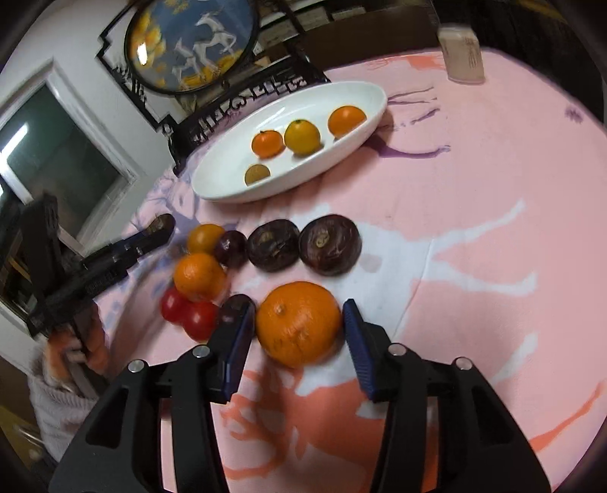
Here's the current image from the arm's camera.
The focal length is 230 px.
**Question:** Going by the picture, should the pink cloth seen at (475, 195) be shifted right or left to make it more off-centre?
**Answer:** right

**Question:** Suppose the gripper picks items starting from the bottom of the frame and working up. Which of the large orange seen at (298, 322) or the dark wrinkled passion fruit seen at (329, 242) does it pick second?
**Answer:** the dark wrinkled passion fruit

